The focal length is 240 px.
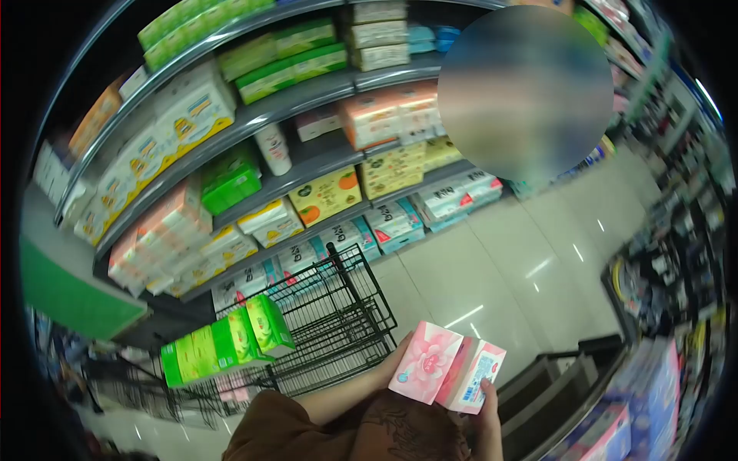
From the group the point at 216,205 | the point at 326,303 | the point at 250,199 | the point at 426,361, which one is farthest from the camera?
the point at 326,303

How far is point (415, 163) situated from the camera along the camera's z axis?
3.399ft

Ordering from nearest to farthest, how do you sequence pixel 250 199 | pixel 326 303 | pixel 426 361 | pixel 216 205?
pixel 426 361
pixel 216 205
pixel 250 199
pixel 326 303

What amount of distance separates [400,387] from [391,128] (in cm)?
73.8

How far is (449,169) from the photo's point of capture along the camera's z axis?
1446 mm

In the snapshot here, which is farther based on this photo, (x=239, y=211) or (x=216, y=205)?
(x=239, y=211)

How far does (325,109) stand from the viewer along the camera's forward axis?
2.672 ft

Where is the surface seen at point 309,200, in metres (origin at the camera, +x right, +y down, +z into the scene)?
(-0.299, -0.199, 0.950)

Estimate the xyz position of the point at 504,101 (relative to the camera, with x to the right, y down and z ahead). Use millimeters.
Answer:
(1005, -1191, 1453)

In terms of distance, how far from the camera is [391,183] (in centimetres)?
109.0

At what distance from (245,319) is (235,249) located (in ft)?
1.698

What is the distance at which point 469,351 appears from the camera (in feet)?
1.266

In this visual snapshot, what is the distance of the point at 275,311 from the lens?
590mm

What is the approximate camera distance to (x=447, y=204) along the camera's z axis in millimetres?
1468

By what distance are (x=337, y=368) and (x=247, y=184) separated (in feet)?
3.244

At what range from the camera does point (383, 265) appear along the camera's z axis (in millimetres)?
1539

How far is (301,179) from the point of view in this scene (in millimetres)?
813

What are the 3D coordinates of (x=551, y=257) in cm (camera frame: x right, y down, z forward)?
(172.2, 9.7, 194.0)

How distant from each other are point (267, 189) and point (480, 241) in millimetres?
1632

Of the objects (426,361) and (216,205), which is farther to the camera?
(216,205)

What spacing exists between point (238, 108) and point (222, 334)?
0.688m

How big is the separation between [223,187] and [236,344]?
19.31 inches
